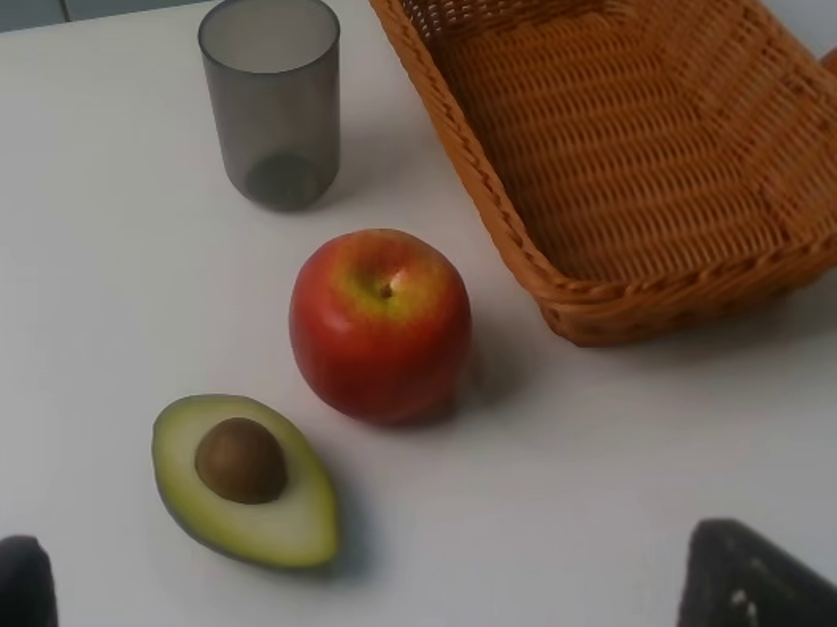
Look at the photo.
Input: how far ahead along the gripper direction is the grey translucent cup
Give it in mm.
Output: 346
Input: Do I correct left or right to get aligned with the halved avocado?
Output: left
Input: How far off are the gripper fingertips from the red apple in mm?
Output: 254
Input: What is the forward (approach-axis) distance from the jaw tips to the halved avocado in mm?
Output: 207
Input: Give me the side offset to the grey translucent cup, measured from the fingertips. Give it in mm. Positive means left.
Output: +32
